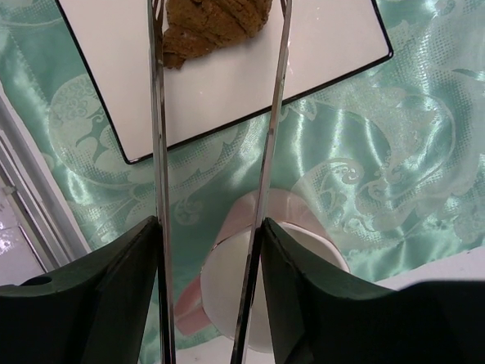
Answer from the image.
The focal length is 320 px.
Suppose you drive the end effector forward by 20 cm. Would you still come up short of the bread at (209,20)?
no
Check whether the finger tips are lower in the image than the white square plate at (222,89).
Yes.
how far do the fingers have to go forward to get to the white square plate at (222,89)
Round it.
Close to 13 cm.
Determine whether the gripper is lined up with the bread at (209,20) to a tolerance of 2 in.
yes
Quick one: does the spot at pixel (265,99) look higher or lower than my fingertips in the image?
The spot at pixel (265,99) is higher in the image.
